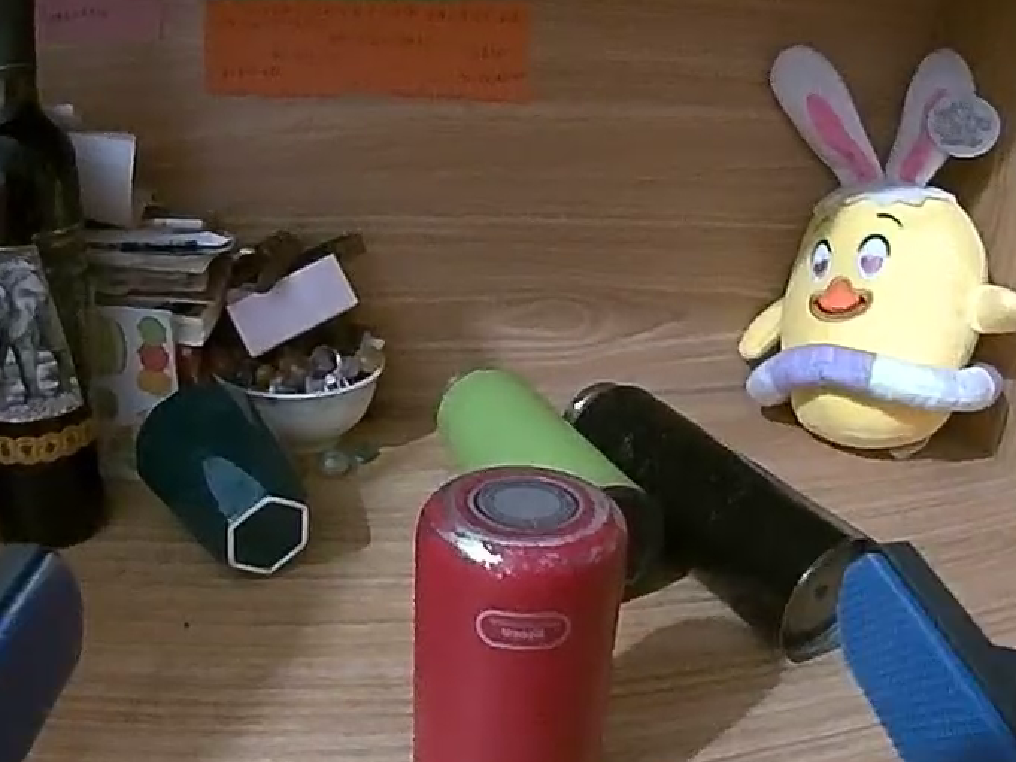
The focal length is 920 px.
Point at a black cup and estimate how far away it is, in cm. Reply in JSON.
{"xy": [725, 522], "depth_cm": 40.3}
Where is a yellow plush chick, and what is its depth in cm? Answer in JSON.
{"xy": [875, 328], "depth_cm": 53.5}
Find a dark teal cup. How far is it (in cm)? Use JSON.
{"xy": [226, 492], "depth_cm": 41.8}
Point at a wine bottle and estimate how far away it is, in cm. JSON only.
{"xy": [24, 284], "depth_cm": 39.4}
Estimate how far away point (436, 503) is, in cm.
25.8
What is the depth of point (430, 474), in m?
0.55
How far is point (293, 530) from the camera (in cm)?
43.2
